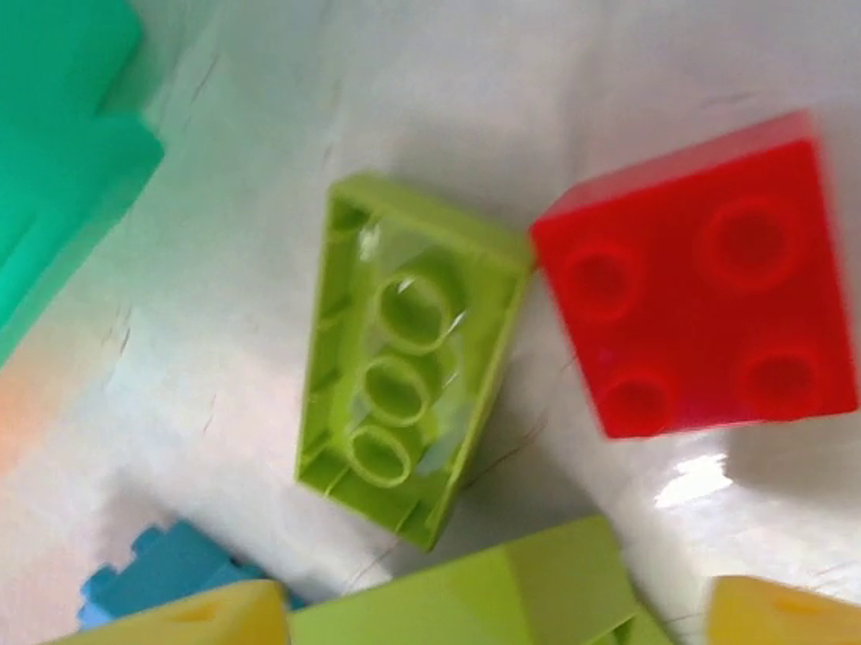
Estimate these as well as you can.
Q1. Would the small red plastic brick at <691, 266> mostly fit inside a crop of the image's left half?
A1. no

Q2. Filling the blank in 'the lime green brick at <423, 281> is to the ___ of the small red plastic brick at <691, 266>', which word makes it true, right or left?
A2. left

